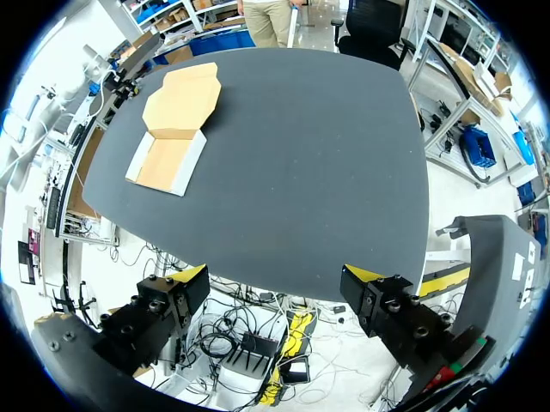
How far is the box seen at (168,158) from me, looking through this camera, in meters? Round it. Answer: 0.38 m
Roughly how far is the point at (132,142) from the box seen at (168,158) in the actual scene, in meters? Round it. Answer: 0.23 m
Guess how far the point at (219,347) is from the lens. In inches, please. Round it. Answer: 32 in
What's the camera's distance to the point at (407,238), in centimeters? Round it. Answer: 27 cm
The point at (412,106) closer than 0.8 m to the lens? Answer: yes
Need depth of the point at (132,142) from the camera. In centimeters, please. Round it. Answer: 43 cm
